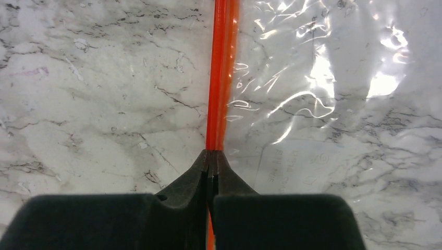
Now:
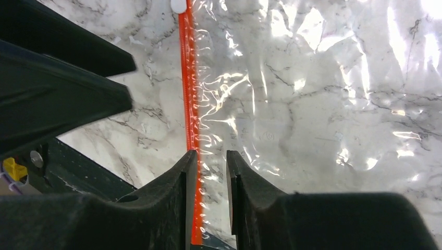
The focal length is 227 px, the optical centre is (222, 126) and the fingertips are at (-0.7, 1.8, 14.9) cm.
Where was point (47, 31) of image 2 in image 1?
out of view
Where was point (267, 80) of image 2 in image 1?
[164, 106]
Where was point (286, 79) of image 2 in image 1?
[188, 102]
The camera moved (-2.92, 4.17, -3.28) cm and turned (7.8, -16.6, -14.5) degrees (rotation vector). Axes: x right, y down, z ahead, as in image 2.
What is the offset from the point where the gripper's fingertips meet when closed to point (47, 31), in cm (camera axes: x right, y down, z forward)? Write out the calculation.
Match in image 1: out of view, so can't triangulate
Estimated depth ~ 13.1 cm
Right of the camera ~ -10.3 cm
Down from the camera ~ -5.6 cm
Offset = (right, down, depth) - fingertips = (-10.3, -5.6, 13.1) - (-0.7, 1.8, 14.9) = (-9.6, -7.4, -1.8) cm
Would closing now pinch that exact spot? no
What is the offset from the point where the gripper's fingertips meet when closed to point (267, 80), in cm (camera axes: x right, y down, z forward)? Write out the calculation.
Match in image 1: (164, 106)
Lens distortion: small
With the camera's turn undone = (164, 106) rotated by (-7.8, 16.6, 14.5) degrees = (233, 132)
Shift in y = 132 - 80 = 52 px
Pixels from centre = 132 - 126 = 6 px
Depth = (focal length * move down - pixels from centre * move ahead) / shift = (227 * 4.17 - 6 * (-3.28)) / 52 = (946.59 - (-19.68)) / 52 = 966.27 / 52 = 18.6 cm
Right of the camera = (x - centre x) * depth / focal length = (267 - 222) * 18.6 / 227 = 3.7 cm
Down from the camera = (y - centre y) * depth / focal length = (80 - 126) * 18.6 / 227 = -3.8 cm
Offset = (right, down, depth) - fingertips = (3.7, -3.8, 18.6) - (-0.7, 1.8, 14.9) = (4.4, -5.6, 3.7) cm
Would closing now pinch that exact spot? no
